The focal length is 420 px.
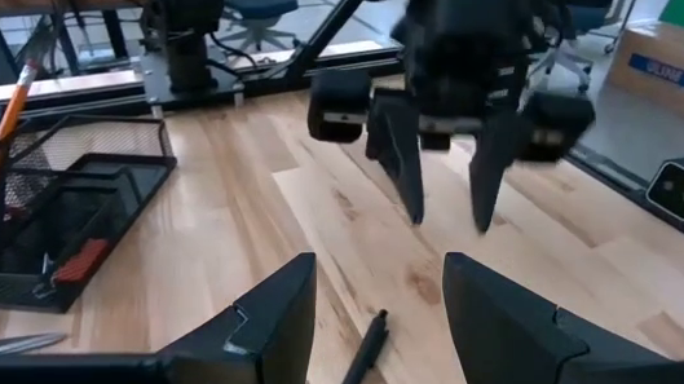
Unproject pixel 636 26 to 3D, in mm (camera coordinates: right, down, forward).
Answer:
(2204, -1237, 3081)

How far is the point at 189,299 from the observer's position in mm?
311

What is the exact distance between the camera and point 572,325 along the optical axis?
0.07m

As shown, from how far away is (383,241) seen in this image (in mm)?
363

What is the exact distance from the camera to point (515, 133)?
270 mm

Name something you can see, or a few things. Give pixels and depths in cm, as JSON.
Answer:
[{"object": "pen", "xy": [361, 367], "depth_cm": 26.1}]

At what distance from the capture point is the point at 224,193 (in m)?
0.42

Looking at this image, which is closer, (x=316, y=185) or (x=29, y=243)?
(x=29, y=243)

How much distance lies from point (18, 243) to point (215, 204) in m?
0.15

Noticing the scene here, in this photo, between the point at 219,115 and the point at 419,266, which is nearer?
the point at 419,266

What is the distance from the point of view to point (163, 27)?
1.692ft

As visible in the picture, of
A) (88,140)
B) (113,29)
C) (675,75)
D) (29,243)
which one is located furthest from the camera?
(675,75)

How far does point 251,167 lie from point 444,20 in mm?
286

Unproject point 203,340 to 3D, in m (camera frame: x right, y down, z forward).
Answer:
(-0.021, 0.022, 0.062)

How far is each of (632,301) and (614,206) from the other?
5.03 inches

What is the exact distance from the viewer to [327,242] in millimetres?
362

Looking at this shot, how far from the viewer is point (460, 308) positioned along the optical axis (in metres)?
0.09

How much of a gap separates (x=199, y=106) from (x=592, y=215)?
1.606 ft
